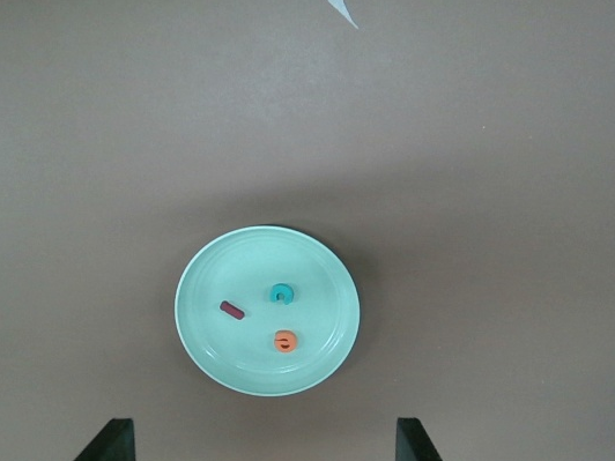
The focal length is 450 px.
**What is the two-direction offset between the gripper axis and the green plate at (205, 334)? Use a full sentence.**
In the tool frame, pointing the fingers straight at the green plate at (205, 334) calls for a shift of 9.1 centimeters to the left and 5.2 centimeters down.

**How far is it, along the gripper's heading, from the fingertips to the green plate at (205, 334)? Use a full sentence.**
Counting only the direction the gripper points, the green plate at (205, 334) is ahead of the jaw tips by 33.6 centimeters.

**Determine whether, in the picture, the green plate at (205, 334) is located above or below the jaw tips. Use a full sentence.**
In the picture, the green plate at (205, 334) is above the jaw tips.

